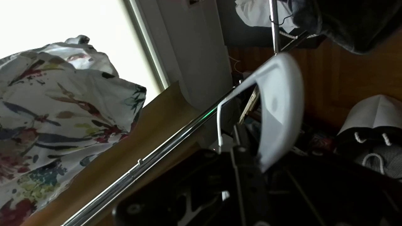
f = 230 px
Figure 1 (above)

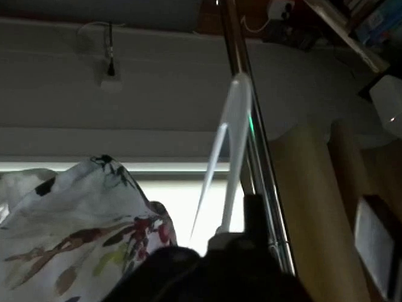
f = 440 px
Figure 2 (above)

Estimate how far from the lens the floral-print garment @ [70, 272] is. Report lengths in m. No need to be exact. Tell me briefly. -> Looks like 0.3 m.
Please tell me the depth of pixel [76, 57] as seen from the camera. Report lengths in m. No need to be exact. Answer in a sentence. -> It's 1.9 m away.
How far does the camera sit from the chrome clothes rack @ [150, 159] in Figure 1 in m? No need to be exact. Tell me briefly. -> Somewhere near 0.5 m.
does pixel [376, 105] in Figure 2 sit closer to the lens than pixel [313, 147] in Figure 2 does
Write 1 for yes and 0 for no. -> 0
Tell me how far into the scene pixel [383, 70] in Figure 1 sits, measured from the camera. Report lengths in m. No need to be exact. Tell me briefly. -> Roughly 1.4 m.
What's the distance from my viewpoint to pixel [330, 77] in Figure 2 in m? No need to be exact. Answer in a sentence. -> I'd say 2.2 m.
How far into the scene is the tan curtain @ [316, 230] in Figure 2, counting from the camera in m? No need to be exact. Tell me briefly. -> Roughly 1.3 m.
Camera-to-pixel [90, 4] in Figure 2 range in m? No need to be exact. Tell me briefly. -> About 1.4 m from the camera.
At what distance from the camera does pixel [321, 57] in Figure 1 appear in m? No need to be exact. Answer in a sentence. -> I'd estimate 1.7 m.
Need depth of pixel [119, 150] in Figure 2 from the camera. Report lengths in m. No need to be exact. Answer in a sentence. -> Pixel [119, 150] in Figure 2 sits about 1.6 m away.
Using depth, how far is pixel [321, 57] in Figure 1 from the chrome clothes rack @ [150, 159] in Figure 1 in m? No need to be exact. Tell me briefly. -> Around 1.6 m, point to point.
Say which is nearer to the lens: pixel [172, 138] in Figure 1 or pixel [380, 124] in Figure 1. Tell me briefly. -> Pixel [172, 138] in Figure 1.
